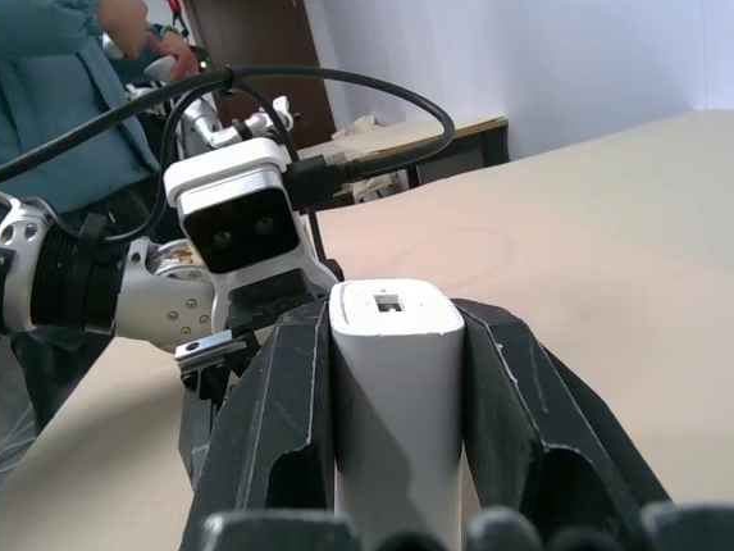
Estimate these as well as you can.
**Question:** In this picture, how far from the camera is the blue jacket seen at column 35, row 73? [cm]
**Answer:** 86.2 cm

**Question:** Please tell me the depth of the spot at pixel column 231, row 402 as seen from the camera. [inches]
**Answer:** 2.6 in

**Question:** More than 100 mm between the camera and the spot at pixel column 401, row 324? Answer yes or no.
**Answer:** no

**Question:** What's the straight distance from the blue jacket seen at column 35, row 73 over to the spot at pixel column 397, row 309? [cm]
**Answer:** 103.9 cm

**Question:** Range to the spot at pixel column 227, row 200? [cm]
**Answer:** 17.6 cm

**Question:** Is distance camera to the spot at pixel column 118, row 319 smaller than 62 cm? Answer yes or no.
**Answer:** yes

